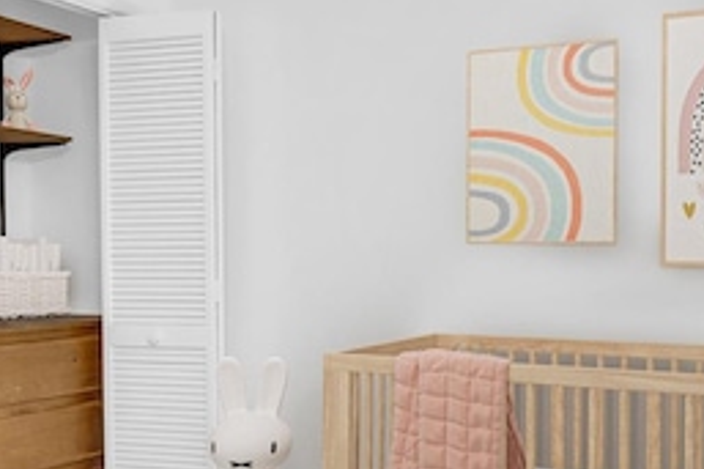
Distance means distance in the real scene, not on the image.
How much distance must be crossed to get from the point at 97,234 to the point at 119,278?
0.53m

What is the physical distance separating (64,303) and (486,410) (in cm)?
221

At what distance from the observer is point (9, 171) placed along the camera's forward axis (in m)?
4.09

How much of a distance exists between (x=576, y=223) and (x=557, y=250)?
12 centimetres

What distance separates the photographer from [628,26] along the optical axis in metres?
2.79

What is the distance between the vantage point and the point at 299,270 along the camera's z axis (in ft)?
11.2

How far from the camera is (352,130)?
3.30 m

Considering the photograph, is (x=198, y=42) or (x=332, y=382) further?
(x=198, y=42)

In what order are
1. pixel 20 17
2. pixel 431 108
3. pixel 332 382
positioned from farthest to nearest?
pixel 20 17 → pixel 431 108 → pixel 332 382

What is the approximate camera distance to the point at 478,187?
3007 mm

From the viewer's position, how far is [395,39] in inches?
126

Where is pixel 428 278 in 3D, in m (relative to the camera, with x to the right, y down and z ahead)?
(0.27, 0.15, 3.14)

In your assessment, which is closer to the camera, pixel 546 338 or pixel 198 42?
pixel 546 338

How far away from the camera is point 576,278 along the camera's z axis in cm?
288

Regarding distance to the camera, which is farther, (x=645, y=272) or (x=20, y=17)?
(x=20, y=17)

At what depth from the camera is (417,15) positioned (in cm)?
317

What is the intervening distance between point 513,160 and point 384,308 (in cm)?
70

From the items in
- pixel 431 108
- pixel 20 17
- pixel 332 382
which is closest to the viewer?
pixel 332 382

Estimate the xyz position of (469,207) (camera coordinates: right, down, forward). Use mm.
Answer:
(400, -91, 3030)

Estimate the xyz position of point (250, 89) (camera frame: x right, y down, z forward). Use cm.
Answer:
(-36, -54, 351)

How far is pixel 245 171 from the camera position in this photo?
3.52 metres

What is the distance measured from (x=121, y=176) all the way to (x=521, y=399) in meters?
1.71

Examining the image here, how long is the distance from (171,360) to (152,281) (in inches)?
11.9
